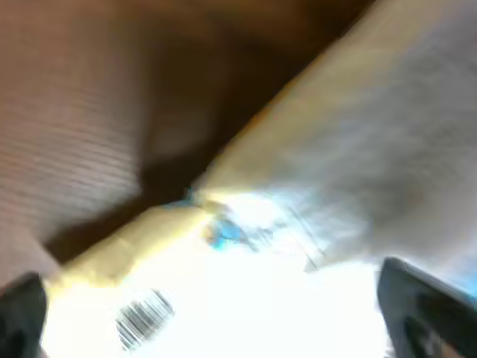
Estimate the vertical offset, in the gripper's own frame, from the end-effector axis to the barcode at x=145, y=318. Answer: 3.2 centimetres down
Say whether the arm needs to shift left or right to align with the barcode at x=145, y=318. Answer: left
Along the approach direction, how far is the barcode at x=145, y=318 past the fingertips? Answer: approximately 2.2 centimetres
